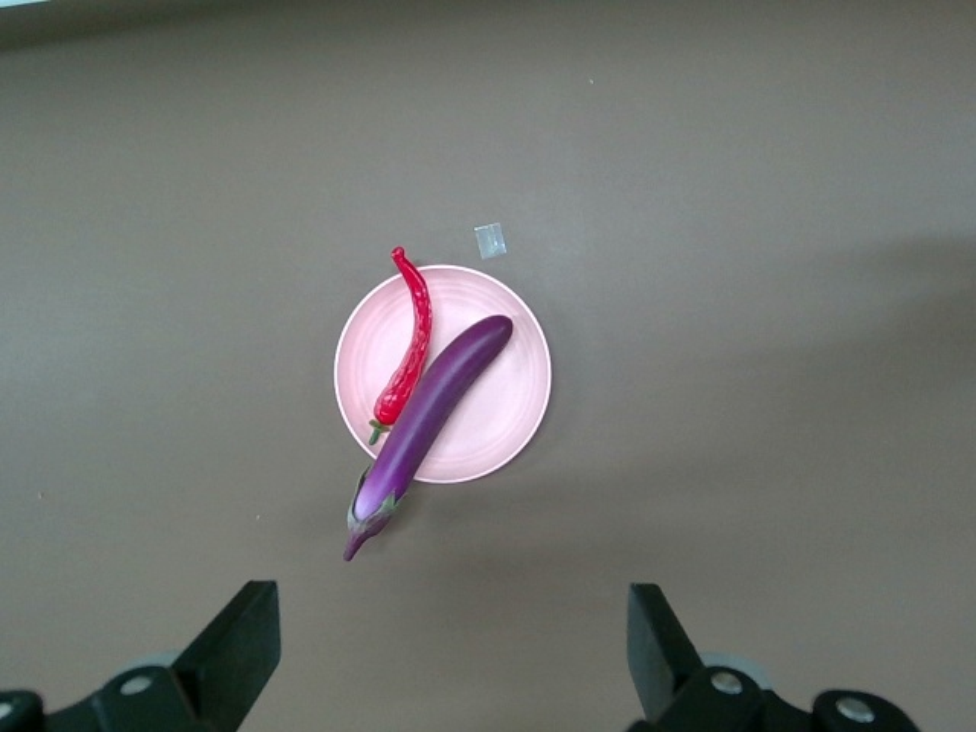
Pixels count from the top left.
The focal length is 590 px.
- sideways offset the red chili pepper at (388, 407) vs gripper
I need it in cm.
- 8.5 centimeters to the left, more or less.
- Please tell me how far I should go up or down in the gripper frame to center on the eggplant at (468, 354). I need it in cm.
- The up/down move of the end effector in its own frame that lines it up with the eggplant at (468, 354) is 4.7 centimeters up.
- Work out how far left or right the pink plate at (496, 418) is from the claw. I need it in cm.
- Roughly 1.3 centimeters to the right for the pink plate at (496, 418).
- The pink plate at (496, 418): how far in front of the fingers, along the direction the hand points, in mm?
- 380 millimeters forward.
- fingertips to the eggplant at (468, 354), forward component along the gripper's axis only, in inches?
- Around 14.1 inches forward.
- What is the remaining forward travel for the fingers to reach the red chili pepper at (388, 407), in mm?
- 373 millimeters along the approach axis.
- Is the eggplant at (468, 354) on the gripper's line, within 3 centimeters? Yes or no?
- No
